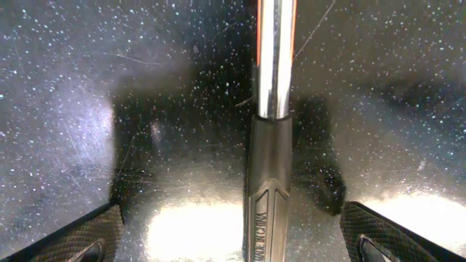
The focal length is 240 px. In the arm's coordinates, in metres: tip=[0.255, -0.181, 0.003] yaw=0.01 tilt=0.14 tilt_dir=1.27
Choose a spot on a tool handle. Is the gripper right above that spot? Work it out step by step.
Tool handle: at (266, 190)
Where the gripper would land: (232, 206)
Gap right in the picture ≈ 0.011 m
Gap up in the picture ≈ 0.016 m
Picture right, in the arm's axes = (cos(yaw), sin(yaw)) = (cos(0.01), sin(0.01)) = (1.000, 0.010)
Picture up, in the arm's axes = (-sin(yaw), cos(yaw)) = (-0.010, 1.000)
Move = gap right · picture right + gap up · picture up = 0.011 · (1.000, 0.010) + 0.016 · (-0.010, 1.000) = (0.011, 0.016) m
New position = tip + move = (0.255, -0.181) + (0.011, 0.016) = (0.266, -0.165) m
Distance to move = √(0.011² + 0.016²) = 0.019 m
Lined up (within 0.02 m)? 0.019 < 0.02, so yes
